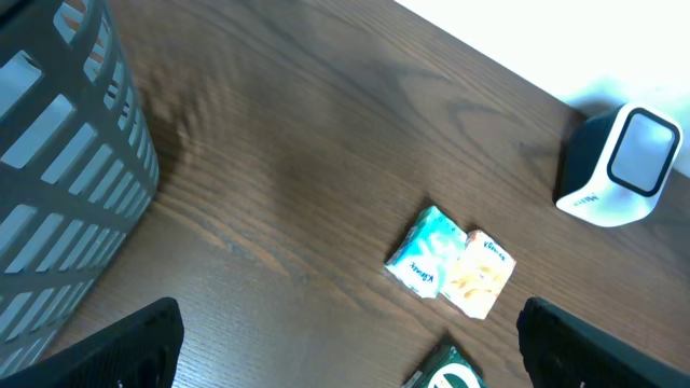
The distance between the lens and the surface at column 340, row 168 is 14 in.
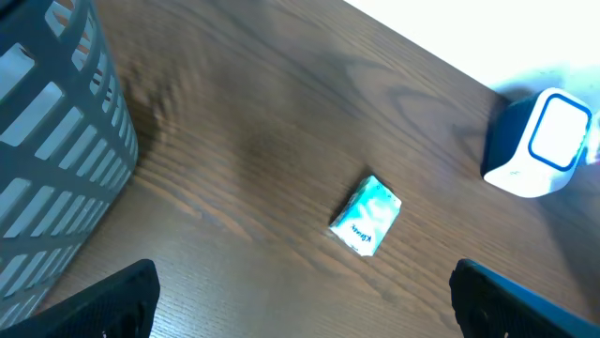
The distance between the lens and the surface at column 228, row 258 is 12 in.
